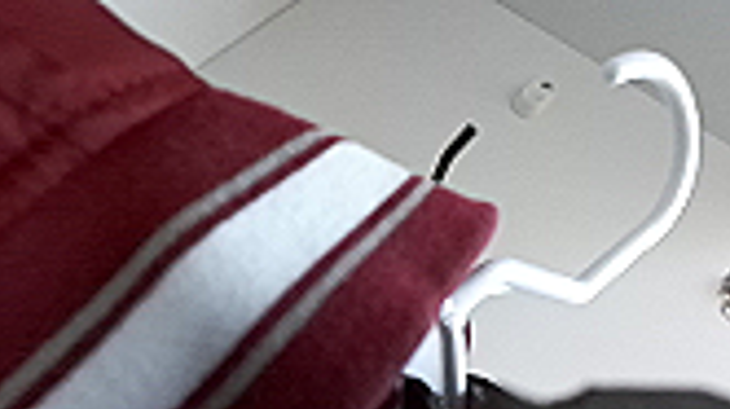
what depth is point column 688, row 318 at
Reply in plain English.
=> Point column 688, row 318 sits 30.0 cm from the camera.
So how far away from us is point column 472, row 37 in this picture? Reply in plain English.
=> The camera is separated from point column 472, row 37 by 40.7 cm.
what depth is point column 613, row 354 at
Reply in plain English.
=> The range from the camera to point column 613, row 354 is 28.5 cm.
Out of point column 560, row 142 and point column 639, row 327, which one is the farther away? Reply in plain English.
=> Given point column 560, row 142 and point column 639, row 327, the farther one from the lens is point column 560, row 142.
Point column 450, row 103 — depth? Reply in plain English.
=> Point column 450, row 103 sits 37.6 cm from the camera.
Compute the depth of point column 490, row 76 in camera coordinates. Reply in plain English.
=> Point column 490, row 76 appears at a camera distance of 38.9 cm.
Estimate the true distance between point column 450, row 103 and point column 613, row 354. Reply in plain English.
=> Going straight from point column 450, row 103 to point column 613, row 354 covers 24.5 cm.
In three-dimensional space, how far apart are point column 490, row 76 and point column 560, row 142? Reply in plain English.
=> The vector from point column 490, row 76 to point column 560, row 142 has a length of 9.2 cm.
